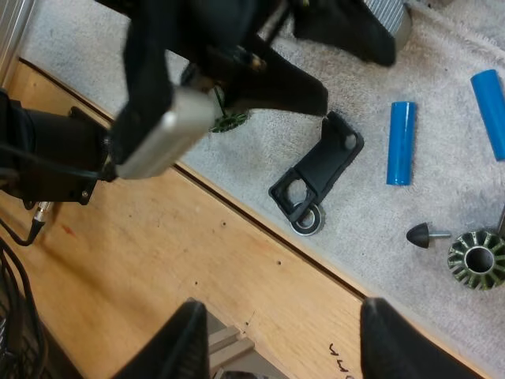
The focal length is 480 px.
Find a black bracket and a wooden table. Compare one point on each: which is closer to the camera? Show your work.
Black bracket: pixel (319, 174), depth ~ 40.8 cm
Wooden table: pixel (198, 261), depth ~ 48.5 cm
Depths: 40.8 < 48.5
Closer to the camera: black bracket
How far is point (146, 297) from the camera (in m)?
0.52
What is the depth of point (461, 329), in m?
0.36
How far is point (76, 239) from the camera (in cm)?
57.8
